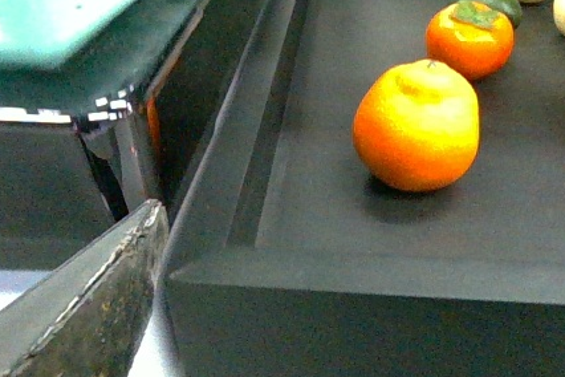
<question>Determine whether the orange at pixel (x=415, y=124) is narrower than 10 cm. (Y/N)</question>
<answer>Y</answer>
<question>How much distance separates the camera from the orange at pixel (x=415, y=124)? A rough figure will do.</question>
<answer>35 cm</answer>
